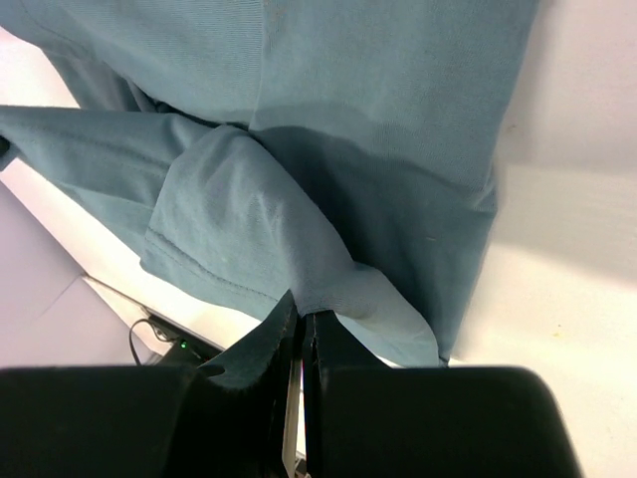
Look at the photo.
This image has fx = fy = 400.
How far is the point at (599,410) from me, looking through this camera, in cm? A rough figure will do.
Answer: 22 centimetres
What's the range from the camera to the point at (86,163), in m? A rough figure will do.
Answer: 0.19 metres
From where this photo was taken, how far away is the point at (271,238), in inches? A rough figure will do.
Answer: 6 inches
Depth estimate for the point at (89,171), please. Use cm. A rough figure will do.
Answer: 19 centimetres
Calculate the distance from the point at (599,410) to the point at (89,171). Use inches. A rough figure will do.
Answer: 12 inches
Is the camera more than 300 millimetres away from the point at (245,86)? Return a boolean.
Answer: false
